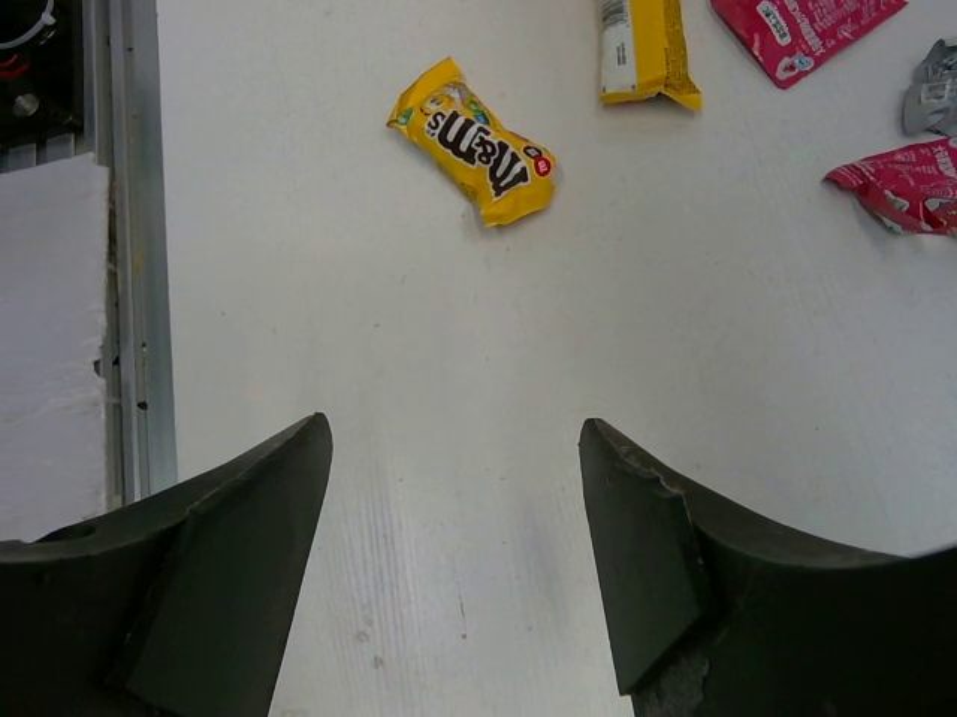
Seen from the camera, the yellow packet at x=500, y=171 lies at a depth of 13.7 inches.
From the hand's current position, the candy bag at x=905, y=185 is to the right.
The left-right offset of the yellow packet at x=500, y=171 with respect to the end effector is 0.7 inches right.
